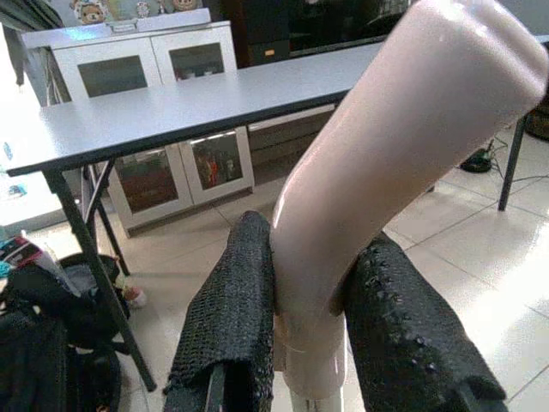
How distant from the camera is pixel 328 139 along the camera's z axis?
6.9 cm

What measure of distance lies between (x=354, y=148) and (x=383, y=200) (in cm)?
1.1

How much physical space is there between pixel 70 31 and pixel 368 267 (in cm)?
154.8

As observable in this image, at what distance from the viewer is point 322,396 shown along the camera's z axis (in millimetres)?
108

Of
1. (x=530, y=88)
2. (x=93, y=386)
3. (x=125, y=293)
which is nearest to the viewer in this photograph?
(x=530, y=88)

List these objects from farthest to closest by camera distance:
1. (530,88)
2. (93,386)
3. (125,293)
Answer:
1. (125,293)
2. (93,386)
3. (530,88)

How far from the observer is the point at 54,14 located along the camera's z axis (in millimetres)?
1404

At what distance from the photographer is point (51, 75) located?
4.775 ft

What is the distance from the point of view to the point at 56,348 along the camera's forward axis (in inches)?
31.98

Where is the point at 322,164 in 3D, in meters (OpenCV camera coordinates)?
(0.009, -0.007, 0.069)

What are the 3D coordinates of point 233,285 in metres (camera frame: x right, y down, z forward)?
(-0.008, 0.016, 0.064)

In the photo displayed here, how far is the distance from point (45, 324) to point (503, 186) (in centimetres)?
161.0

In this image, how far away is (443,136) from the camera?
2.37 inches

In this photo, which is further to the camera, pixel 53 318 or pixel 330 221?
pixel 53 318

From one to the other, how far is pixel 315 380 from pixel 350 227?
0.060 metres

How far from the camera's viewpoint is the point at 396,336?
2.26 inches

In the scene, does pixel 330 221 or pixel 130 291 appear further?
pixel 130 291

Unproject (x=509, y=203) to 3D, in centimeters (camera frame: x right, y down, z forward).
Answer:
(92.8, 1.7, 138.8)

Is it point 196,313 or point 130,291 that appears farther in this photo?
point 130,291

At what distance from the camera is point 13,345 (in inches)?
32.12

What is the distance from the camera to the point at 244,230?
0.082 m

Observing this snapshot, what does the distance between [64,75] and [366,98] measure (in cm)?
148.7
